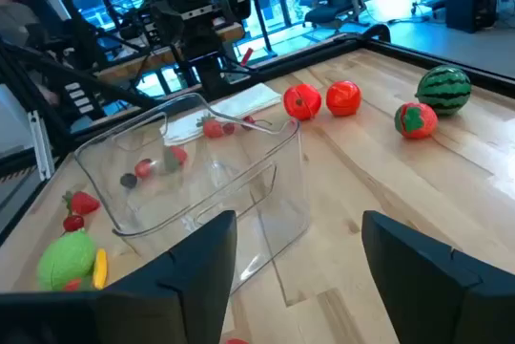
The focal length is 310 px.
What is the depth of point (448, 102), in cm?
38.3
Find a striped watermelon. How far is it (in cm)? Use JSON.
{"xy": [443, 87], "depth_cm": 38.2}
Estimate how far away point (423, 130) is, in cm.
36.6
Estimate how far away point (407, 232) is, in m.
0.088
